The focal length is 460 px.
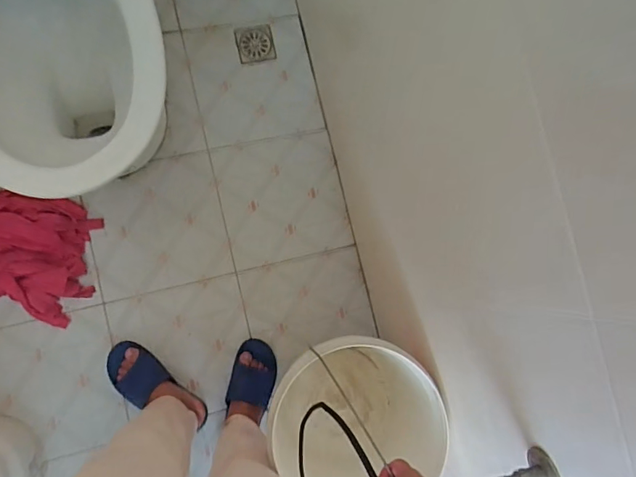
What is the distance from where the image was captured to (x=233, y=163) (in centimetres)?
111.0

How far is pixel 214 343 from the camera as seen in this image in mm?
1068

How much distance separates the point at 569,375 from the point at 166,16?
1115mm

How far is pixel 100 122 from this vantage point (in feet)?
3.136

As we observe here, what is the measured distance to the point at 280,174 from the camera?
1127 millimetres

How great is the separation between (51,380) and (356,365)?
2.213 feet

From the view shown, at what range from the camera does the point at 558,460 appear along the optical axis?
0.505 meters

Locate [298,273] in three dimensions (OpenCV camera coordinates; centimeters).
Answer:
(-4.7, 8.6, 111.3)

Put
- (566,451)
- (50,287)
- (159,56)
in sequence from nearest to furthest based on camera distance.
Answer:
(566,451) < (159,56) < (50,287)

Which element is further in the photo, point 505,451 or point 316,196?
point 316,196

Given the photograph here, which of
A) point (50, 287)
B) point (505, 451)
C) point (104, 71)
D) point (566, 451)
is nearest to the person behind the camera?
point (566, 451)

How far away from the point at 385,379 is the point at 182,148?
725 millimetres

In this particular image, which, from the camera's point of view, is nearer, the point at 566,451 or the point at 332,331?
the point at 566,451

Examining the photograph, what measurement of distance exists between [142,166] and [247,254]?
320 millimetres

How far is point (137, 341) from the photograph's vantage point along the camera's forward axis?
1.035 m

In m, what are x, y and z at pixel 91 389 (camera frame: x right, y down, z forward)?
(-0.498, 0.333, 1.016)

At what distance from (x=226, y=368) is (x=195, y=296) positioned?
0.598 ft

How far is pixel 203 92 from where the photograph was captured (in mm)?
1126

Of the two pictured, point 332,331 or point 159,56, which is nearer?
point 159,56

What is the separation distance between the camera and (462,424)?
73.9 cm

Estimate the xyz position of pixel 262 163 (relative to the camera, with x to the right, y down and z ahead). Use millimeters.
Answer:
(-136, -184, 1123)

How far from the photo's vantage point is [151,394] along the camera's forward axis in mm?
973

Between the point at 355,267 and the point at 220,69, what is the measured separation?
590 mm
